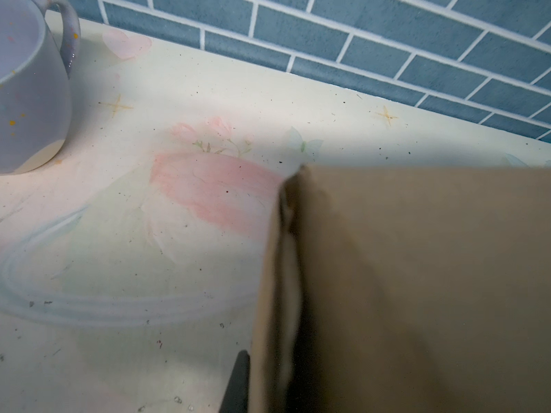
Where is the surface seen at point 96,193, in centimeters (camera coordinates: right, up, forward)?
(-14.9, 1.0, 18.1)

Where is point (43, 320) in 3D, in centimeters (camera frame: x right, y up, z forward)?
(-15.1, -6.9, 13.4)

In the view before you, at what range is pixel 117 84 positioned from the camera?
0.242 metres

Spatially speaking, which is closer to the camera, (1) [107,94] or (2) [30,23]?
(2) [30,23]

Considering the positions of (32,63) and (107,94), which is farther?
(107,94)

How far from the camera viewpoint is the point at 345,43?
334mm

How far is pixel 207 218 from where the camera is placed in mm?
198

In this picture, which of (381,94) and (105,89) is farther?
(381,94)

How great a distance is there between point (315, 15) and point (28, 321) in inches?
15.60

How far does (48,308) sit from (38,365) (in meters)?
0.032

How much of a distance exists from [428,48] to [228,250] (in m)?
0.369

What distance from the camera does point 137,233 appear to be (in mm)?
176

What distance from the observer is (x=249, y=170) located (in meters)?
0.235

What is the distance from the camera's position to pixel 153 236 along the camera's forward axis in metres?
0.178

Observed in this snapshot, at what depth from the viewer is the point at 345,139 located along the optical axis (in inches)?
11.69

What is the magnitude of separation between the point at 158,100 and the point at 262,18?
0.171 meters

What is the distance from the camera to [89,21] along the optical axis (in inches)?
11.02

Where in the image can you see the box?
[434,285]
